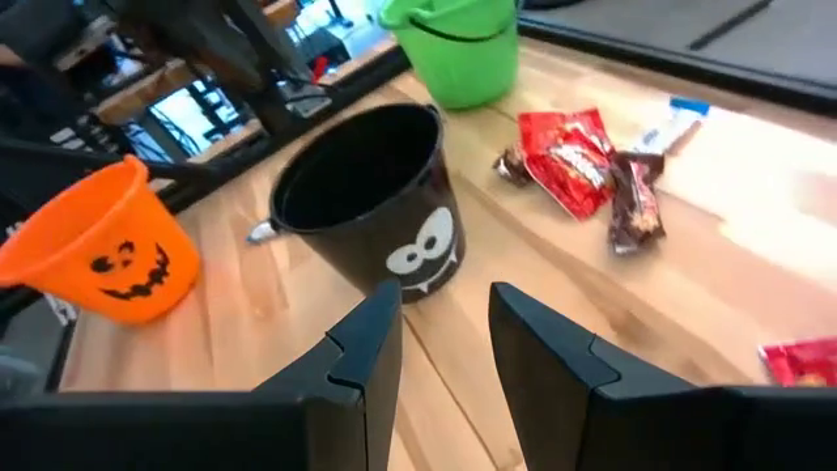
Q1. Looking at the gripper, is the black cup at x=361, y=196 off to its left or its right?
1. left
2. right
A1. 1

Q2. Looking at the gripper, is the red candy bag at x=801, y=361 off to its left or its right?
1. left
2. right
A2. 2

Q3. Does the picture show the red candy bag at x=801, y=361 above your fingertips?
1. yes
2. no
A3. 2

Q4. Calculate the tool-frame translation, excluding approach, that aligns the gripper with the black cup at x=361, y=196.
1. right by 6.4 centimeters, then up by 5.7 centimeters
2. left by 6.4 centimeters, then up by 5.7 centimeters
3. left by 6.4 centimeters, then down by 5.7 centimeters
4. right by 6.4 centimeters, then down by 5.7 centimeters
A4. 3

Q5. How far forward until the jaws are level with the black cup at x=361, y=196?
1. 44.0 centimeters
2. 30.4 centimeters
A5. 2

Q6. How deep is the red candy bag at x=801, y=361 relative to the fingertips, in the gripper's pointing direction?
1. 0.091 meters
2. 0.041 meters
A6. 1

